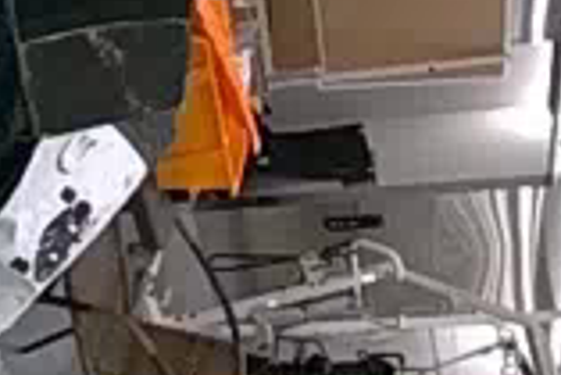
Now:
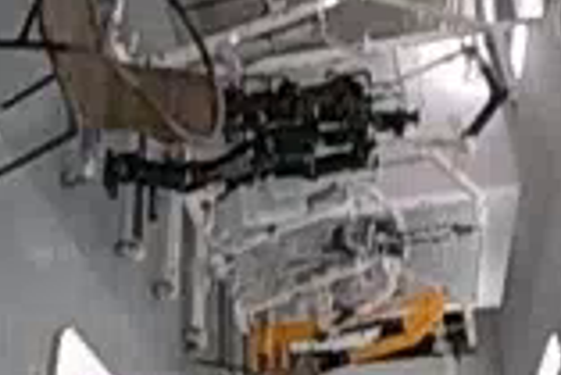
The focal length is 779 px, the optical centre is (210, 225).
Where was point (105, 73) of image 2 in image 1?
[126, 334]
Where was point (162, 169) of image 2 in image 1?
out of view
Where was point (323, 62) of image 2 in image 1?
[359, 332]
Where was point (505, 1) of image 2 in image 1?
[545, 293]
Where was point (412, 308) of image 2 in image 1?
out of view
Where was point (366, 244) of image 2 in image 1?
out of view
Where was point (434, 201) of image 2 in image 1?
out of view
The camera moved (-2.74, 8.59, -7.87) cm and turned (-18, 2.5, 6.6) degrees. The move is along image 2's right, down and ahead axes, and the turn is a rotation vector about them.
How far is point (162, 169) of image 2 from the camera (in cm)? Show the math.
Same point in image 1: out of view, so can't triangulate
Estimated depth ≈ 347.1 cm
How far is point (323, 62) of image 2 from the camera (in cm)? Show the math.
Same point in image 1: (359, 332)
Lens distortion: small
With the camera's turn undone = (359, 332) rotated by (18, -2.5, -6.6) degrees = (322, 70)
Parallax in y = 70 - 62 = 8 px, too small to triangulate
Estimated depth ≈ 492.7 cm
